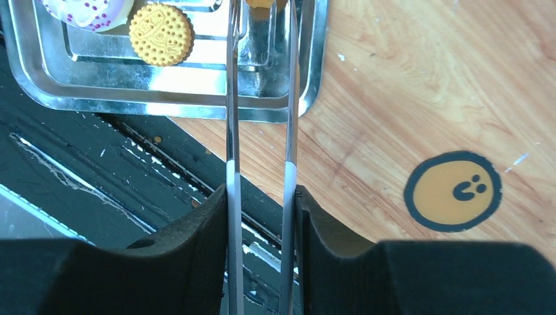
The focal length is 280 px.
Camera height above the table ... 25 centimetres
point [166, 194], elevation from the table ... 0 centimetres
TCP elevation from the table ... 11 centimetres
